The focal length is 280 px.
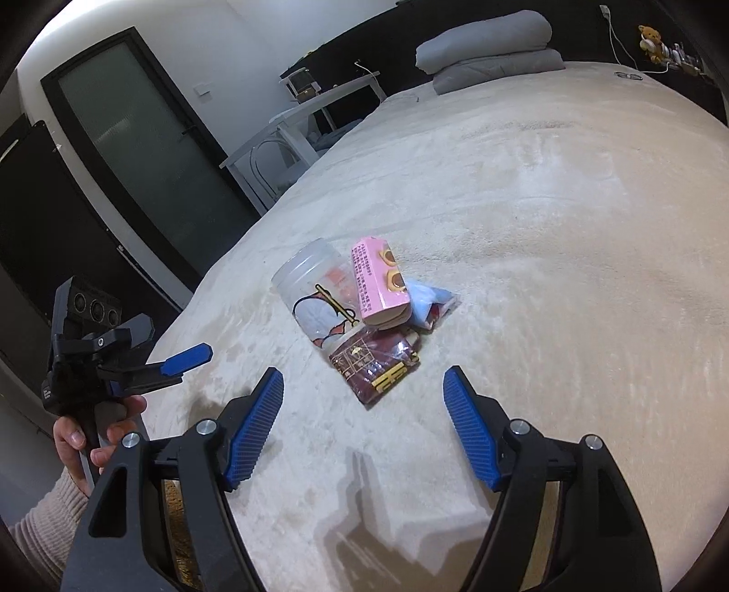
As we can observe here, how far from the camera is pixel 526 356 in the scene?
15.3cm

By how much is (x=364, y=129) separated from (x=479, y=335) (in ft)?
3.500

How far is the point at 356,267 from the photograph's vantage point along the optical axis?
20.4 centimetres

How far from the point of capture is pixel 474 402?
0.091 metres

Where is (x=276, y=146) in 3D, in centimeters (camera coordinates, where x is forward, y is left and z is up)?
(155.3, 54.5, 100.5)

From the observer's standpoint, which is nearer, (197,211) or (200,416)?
(200,416)

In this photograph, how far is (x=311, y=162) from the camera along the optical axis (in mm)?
1065

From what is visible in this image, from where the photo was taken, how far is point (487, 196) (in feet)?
0.900

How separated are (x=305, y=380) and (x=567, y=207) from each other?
0.305 m

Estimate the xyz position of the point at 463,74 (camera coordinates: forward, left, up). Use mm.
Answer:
(854, -446, 992)

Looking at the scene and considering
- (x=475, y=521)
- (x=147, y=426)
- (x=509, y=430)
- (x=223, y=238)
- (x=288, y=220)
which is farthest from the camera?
(x=223, y=238)

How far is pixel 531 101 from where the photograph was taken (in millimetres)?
403

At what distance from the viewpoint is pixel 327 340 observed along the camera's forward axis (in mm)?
215

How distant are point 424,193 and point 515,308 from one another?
8.88 inches

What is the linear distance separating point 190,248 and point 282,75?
1.532 m

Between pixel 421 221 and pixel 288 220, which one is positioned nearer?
pixel 421 221

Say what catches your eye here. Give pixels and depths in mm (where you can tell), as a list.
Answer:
- clear plastic jar (315, 291)
- teddy bear (651, 41)
- pink carton (377, 284): 189 mm
- dark red-brown wrapper (375, 364): 191 mm
- dark door (146, 150): 994 mm
- folded grey duvet (492, 43)

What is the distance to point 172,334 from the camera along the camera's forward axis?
52.2 cm
